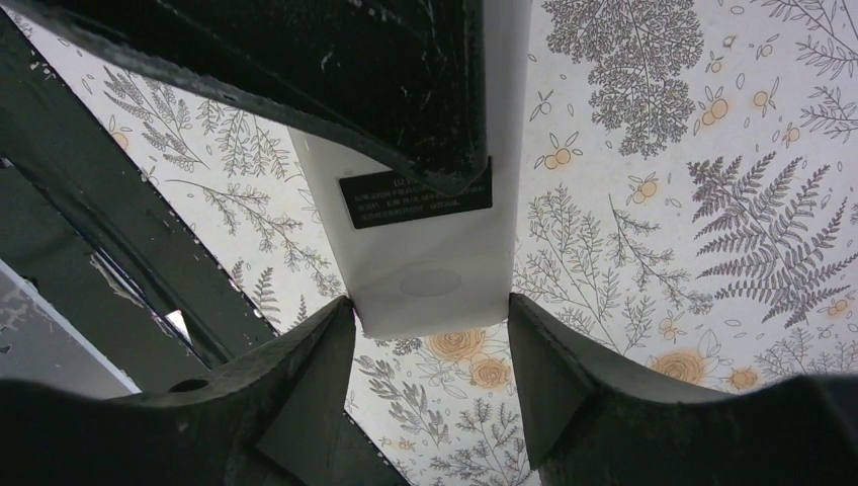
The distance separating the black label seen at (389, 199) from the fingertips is 0.05 meters.
